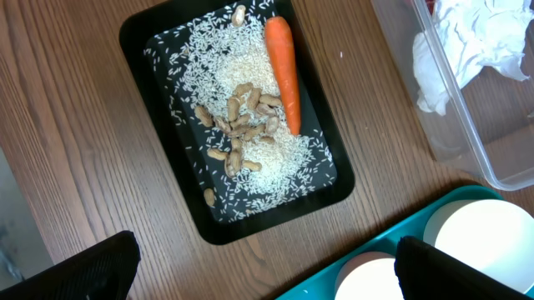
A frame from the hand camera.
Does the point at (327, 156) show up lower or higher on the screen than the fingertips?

higher

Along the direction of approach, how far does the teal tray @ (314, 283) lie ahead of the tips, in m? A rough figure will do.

0.17

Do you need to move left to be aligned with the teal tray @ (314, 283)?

no

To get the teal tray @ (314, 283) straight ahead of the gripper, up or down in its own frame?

down

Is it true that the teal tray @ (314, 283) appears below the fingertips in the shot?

yes

